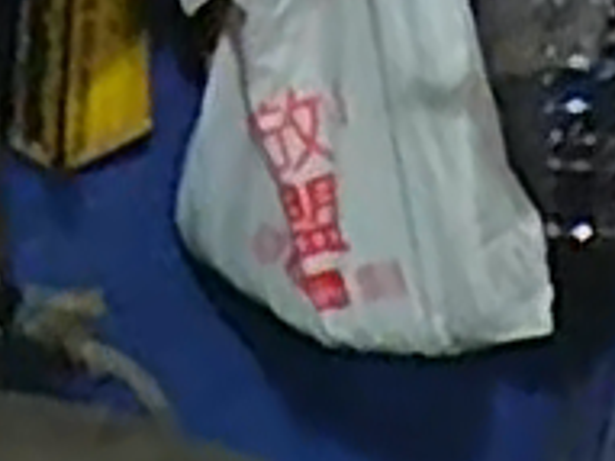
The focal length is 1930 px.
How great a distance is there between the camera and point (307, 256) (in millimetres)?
1245

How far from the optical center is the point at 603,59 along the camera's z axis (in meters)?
1.328

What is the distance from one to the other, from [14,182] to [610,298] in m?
0.492

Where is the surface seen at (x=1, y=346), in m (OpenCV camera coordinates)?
(-0.194, 0.074, 1.234)

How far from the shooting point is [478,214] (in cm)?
119.0

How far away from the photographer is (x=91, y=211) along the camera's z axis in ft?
4.201

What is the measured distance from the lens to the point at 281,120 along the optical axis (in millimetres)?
1207

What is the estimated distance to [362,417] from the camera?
1.558 meters

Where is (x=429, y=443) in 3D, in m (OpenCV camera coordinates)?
(0.101, 0.175, 1.578)

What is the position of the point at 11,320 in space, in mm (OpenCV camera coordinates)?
(-188, 58, 1234)

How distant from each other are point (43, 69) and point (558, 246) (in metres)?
0.347

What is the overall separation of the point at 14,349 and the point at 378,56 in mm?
297

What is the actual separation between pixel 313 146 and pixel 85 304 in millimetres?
177

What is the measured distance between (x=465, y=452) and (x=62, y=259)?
0.455 m

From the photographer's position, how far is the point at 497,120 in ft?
3.928

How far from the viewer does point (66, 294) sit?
4.051ft

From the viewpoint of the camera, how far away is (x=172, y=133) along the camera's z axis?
1300 mm
